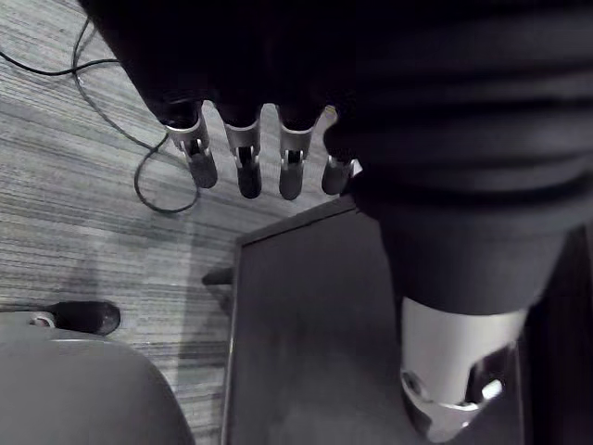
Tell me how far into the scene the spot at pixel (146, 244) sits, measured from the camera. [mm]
around 578 mm

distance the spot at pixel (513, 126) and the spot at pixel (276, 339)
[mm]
around 326 mm

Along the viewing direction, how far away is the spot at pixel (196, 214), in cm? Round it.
around 65 cm

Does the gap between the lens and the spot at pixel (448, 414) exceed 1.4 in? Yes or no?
yes

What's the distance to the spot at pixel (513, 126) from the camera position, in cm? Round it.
around 4 cm

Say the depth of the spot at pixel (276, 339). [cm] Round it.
around 33 cm

